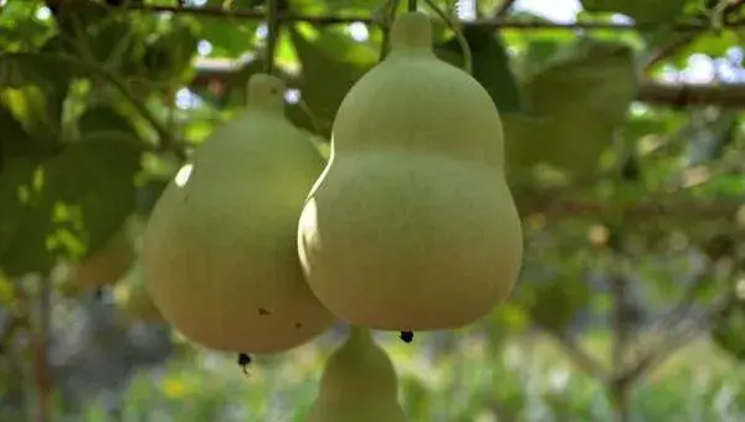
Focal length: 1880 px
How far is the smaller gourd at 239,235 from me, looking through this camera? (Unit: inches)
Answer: ~55.2 in.
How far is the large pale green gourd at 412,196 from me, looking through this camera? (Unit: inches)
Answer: ~51.0 in.
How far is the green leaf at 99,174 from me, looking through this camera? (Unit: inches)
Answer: ~78.4 in.
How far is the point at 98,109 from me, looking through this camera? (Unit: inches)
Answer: ~80.7 in.
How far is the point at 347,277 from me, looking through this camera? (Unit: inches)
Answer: ~50.9 in.
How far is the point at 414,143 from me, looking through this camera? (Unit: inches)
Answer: ~52.6 in.
